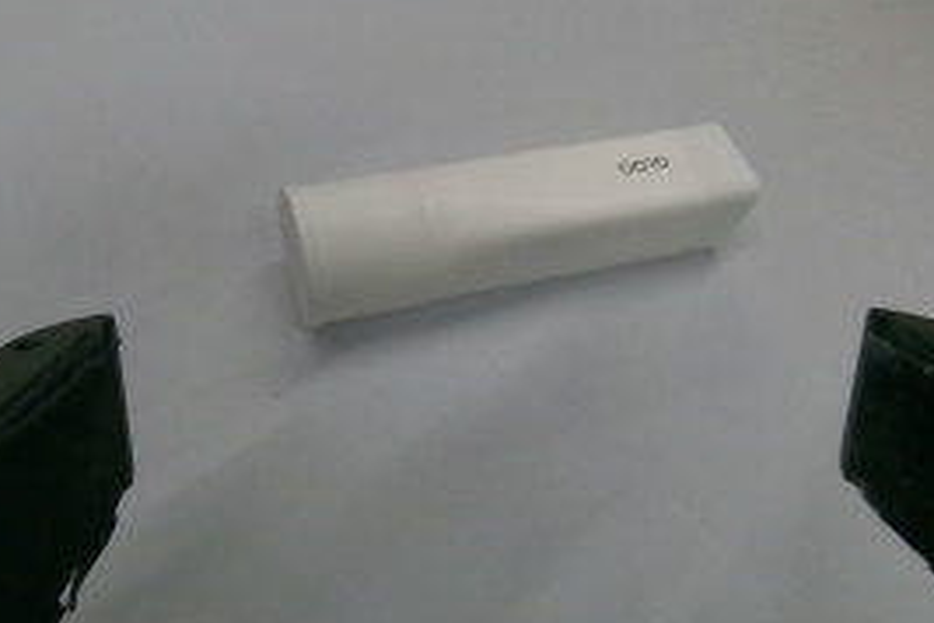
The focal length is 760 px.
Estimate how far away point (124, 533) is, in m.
0.120
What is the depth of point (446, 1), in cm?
19.6
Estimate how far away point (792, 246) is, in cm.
16.4
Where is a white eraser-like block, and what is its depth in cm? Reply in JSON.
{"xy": [404, 239], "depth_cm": 13.0}
